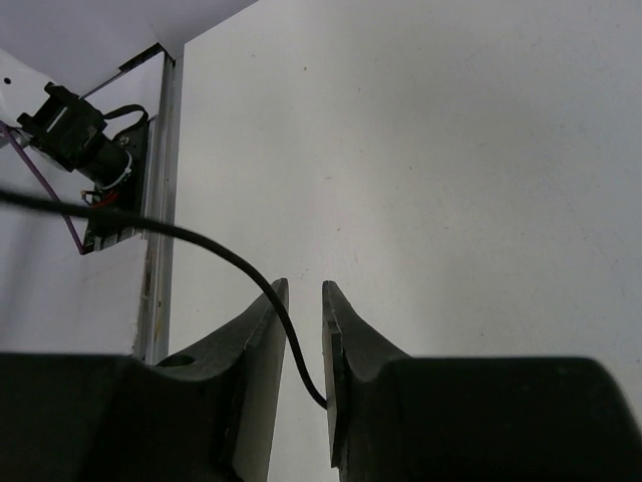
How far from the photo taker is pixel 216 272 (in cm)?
41.7

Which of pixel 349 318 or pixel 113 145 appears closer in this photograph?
pixel 349 318

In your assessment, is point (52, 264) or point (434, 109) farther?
point (52, 264)

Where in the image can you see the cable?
(201, 239)

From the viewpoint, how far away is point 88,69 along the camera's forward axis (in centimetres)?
75.4

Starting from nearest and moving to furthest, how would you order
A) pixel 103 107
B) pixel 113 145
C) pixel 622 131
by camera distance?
pixel 622 131 < pixel 113 145 < pixel 103 107

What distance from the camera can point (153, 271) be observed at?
464 mm

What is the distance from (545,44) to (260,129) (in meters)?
0.324

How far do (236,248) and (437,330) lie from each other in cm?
22.7

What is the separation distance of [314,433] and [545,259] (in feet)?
0.711

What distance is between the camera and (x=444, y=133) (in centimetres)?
38.0

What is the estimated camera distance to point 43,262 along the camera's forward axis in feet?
1.861

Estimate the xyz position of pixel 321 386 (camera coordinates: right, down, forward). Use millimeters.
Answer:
(0, 111, 313)

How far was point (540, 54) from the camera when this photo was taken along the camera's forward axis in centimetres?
37.7

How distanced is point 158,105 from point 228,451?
26.80 inches

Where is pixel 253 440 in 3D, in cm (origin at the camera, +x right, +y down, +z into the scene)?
(-1.3, 3.7, 7.5)

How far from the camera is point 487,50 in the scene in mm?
407

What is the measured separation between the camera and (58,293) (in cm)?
51.5
